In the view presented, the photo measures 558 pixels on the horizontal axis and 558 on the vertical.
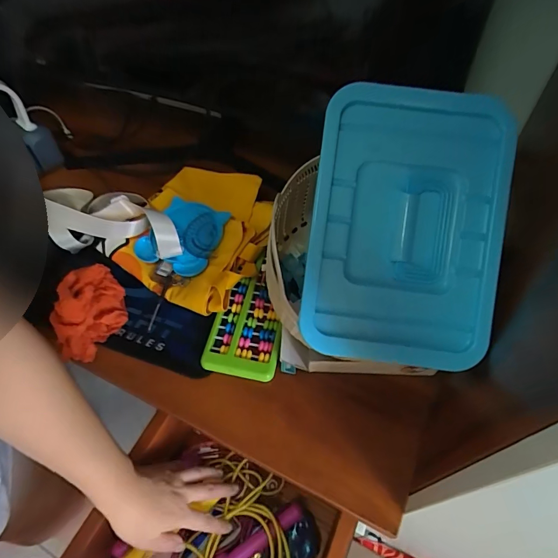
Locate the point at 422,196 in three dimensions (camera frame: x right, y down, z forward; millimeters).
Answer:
(117, -67, 308)

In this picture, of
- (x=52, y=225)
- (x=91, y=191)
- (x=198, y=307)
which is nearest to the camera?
(x=198, y=307)

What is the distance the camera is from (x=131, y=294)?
0.55 meters

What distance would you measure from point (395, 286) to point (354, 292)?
34mm

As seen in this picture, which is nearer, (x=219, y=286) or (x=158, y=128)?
(x=219, y=286)

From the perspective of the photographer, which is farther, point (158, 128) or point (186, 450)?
point (158, 128)

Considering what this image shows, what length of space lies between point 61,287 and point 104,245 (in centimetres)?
9.9

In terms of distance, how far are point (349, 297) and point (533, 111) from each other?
44.6cm

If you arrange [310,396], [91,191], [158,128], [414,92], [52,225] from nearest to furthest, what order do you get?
[414,92] → [310,396] → [52,225] → [91,191] → [158,128]

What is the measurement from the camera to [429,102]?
302 mm

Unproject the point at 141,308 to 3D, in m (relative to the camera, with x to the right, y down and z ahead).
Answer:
(-0.192, 0.041, 0.530)

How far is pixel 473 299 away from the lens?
305 millimetres

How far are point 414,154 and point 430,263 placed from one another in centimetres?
8.8

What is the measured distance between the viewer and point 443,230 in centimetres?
30.8

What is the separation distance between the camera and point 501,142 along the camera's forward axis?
0.973ft

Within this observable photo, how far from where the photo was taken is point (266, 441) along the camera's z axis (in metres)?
0.42

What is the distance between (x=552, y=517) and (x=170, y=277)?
2.296 feet

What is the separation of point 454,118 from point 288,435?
0.35 metres

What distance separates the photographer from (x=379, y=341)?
12.00 inches

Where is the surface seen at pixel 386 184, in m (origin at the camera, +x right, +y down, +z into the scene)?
(0.088, -0.077, 0.306)

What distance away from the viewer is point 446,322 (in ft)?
1.00

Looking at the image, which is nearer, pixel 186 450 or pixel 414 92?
pixel 414 92

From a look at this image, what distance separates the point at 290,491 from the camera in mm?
539
